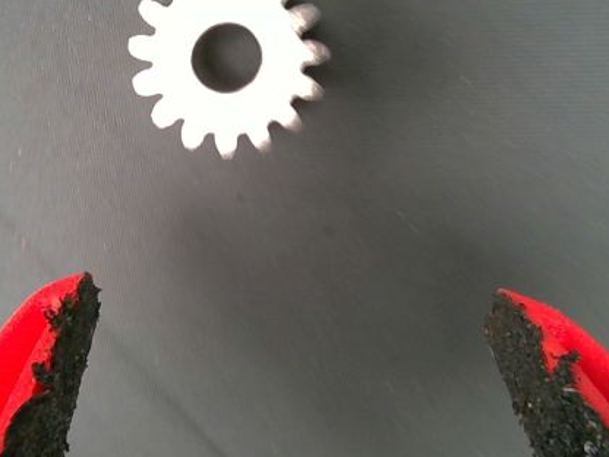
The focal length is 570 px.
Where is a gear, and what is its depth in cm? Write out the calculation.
Location: (220, 0)
Edge pixels: (151, 0), (292, 100)
Span in pixels = √((292 − 151)² + (100 − 0)²) = 173 px
Physical span ≈ 3.6 cm
Distance = focal length × physical span ÷ span in pixels = 570 × 3.6 ÷ 173 = 11.9 cm
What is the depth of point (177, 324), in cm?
16.3
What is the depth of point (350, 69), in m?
0.142
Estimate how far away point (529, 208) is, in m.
0.148
